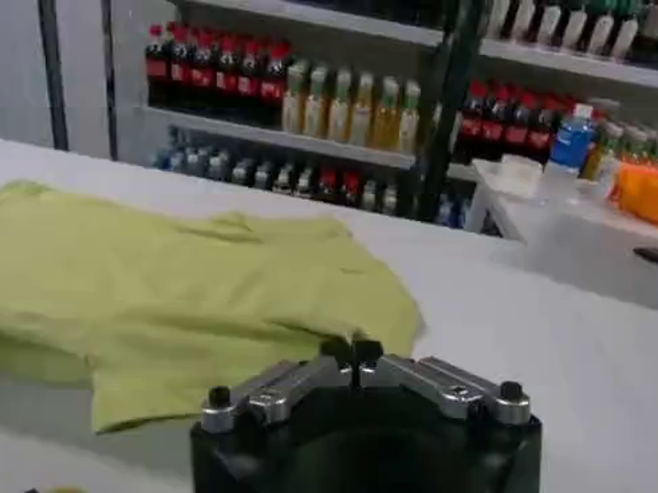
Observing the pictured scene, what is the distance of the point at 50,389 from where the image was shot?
0.304m

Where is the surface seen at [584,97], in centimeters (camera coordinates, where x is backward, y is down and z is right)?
(-148.3, -50.7, 87.0)

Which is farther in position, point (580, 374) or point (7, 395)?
point (580, 374)

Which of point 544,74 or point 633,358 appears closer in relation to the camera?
point 633,358

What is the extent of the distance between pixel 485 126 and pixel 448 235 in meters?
0.793

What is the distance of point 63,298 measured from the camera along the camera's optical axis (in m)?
0.386

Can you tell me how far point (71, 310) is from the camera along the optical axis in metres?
0.369

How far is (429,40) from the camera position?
126.0cm

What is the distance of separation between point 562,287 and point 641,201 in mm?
524

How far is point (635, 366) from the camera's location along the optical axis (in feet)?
1.427

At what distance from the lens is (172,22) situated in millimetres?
1539

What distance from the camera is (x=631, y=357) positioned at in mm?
449

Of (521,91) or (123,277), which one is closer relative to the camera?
(123,277)

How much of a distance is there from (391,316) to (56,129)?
7.150 ft

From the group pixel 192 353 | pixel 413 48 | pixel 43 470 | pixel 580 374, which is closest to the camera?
pixel 43 470

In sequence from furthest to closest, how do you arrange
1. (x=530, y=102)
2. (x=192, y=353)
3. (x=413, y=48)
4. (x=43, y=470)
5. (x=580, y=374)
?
1. (x=413, y=48)
2. (x=530, y=102)
3. (x=580, y=374)
4. (x=192, y=353)
5. (x=43, y=470)

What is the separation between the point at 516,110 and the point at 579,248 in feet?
2.418

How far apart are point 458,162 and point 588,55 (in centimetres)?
46.7

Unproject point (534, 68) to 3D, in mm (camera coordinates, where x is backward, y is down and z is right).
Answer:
(-1451, -586, 679)

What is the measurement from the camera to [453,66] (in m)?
1.153

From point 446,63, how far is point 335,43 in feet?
1.767

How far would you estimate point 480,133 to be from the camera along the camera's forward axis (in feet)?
4.370

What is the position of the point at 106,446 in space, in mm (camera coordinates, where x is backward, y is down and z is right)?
(-271, 123, -136)
